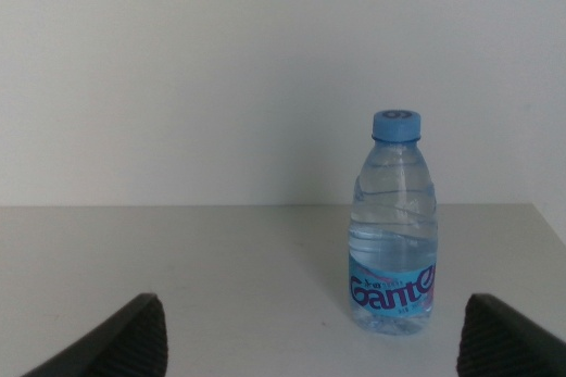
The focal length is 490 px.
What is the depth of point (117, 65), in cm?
53.1
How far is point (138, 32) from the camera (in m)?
0.513
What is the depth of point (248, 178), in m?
0.579
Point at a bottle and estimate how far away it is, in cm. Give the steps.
Pixel: (393, 228)
Opposite edges: (393, 110), (393, 334)
Apparent size = 334 - 110 = 224 px
True size ≈ 16.4 cm
Depth = focal length * true size / apparent size = 490 * 16.4 / 224 = 35.9 cm
